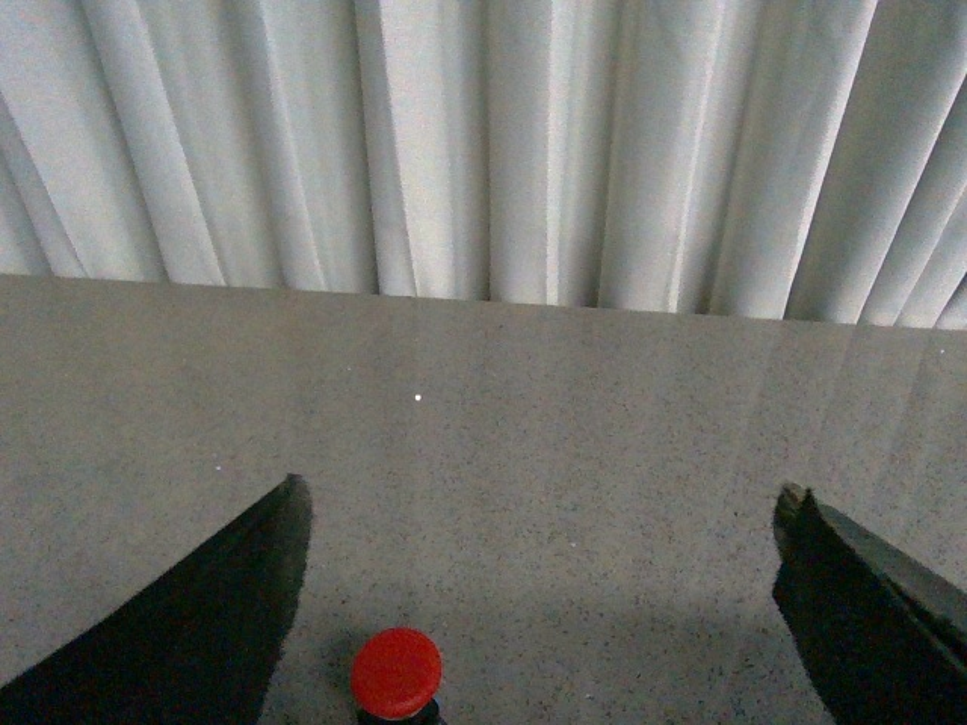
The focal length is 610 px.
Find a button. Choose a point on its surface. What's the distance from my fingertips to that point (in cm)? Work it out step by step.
Where the fingertips would meet: pixel (535, 498), depth ≈ 10.2 cm
Button: pixel (396, 671), depth ≈ 25.0 cm
Forward = object depth - fingertip depth = 25.0 - 10.2 = 14.8 cm
Right of the fingertips ≈ -4.5 cm
Down from the fingertips ≈ 10.4 cm
Straight-line distance = √(forward² + right² + down²) = √(14.8² + (-4.5)² + 10.4²) = 18.6 cm
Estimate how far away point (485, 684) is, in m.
0.322
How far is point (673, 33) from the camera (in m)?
0.538
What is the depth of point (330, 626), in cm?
35.5
